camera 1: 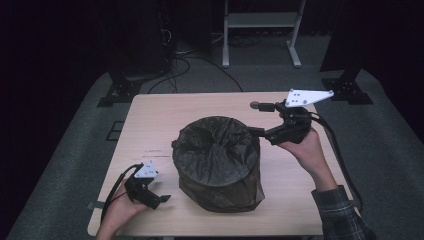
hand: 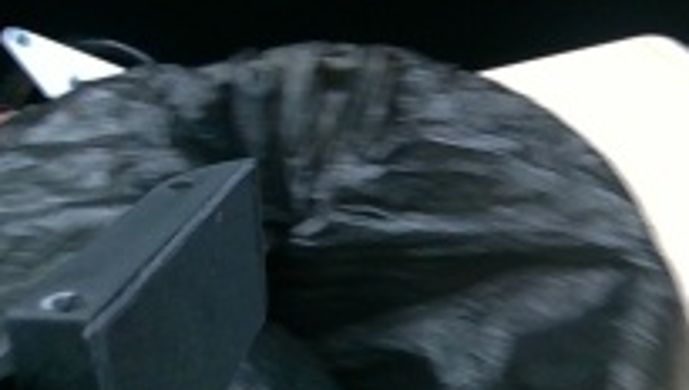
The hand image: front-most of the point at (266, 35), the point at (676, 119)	the point at (676, 119)
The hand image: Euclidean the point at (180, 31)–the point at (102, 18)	0.12 m
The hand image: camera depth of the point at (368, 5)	1.31 m
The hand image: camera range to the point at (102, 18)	1.23 m
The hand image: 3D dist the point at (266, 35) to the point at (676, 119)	0.87 m
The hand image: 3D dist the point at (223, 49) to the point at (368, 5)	0.26 m
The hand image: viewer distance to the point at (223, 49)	1.30 m
